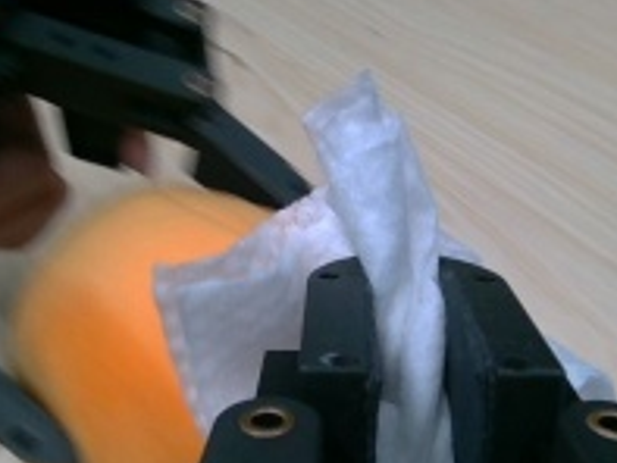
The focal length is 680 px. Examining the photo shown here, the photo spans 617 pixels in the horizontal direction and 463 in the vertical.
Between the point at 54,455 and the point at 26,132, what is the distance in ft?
0.36

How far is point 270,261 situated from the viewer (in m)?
0.11

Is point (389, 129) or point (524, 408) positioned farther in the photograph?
point (389, 129)

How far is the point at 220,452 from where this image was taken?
0.205ft

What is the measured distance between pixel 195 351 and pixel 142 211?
0.136 feet

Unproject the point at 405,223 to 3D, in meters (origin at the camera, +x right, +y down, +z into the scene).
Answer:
(0.016, -0.001, 0.113)

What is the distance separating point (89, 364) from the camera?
11.2 cm

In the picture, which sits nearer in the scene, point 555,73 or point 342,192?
point 342,192

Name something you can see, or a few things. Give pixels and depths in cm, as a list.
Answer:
- white wipe [380,201]: 11.3 cm

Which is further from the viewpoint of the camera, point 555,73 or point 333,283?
point 555,73

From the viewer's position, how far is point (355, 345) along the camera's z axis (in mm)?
77

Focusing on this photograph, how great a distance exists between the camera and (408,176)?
4.92 inches

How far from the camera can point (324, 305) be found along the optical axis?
0.09 meters

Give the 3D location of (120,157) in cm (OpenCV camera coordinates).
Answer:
(-5.0, -1.9, 18.3)

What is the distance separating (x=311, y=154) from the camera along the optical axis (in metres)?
0.34

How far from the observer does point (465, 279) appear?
0.306ft

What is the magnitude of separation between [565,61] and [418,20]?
0.10 meters

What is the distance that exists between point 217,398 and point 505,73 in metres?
0.32
